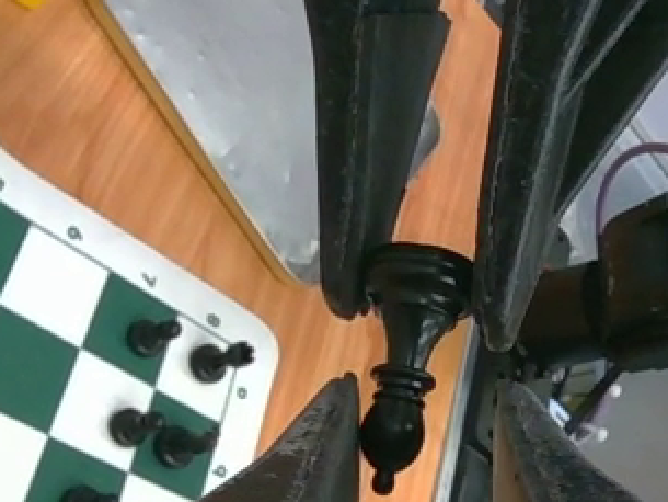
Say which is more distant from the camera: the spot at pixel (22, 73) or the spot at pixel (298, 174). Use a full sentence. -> As for the spot at pixel (22, 73) and the spot at pixel (298, 174), the farther away is the spot at pixel (298, 174).
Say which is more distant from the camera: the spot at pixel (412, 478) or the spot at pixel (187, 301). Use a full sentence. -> As for the spot at pixel (412, 478) and the spot at pixel (187, 301), the farther away is the spot at pixel (412, 478).
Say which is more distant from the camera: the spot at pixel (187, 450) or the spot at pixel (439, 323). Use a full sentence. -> As for the spot at pixel (187, 450) and the spot at pixel (439, 323), the farther away is the spot at pixel (187, 450).
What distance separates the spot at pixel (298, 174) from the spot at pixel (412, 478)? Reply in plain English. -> Straight-line distance, the spot at pixel (298, 174) to the spot at pixel (412, 478): 0.174 meters.
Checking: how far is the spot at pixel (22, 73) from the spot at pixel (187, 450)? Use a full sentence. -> In the real scene, the spot at pixel (22, 73) and the spot at pixel (187, 450) are separated by 0.166 meters, point to point.
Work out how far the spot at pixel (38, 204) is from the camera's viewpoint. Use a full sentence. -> The camera is separated from the spot at pixel (38, 204) by 0.387 meters.
